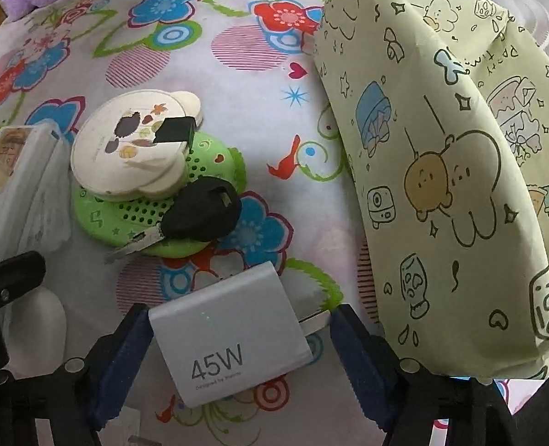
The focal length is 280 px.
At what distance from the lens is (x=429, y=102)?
0.071 m

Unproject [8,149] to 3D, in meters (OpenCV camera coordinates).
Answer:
(-0.135, -0.041, 0.093)

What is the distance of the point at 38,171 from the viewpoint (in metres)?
0.105

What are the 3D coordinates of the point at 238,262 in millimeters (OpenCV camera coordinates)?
(-18, 20, 138)

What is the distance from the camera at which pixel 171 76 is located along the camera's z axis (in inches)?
6.84

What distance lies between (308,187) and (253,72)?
9.6 centimetres

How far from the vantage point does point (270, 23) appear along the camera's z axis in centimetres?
20.2

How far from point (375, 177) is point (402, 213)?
24 millimetres

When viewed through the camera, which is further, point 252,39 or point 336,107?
point 252,39

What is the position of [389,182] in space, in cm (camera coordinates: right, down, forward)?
(4.6, -1.6, 10.5)

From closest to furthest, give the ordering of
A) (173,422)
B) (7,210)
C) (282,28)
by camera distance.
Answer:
(7,210)
(173,422)
(282,28)

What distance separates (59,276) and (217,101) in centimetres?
14.6

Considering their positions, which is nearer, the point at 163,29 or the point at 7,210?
the point at 7,210

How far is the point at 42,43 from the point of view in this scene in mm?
191

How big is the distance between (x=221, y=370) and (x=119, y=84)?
7.93 inches

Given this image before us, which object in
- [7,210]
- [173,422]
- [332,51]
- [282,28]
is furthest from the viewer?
[282,28]

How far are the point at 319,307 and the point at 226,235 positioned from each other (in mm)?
59

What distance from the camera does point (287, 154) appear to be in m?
0.160

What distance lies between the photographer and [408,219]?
96 millimetres

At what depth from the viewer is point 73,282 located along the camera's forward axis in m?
0.126

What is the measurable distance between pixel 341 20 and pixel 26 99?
0.262 meters

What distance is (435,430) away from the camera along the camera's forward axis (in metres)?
0.117

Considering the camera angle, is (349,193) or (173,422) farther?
(349,193)
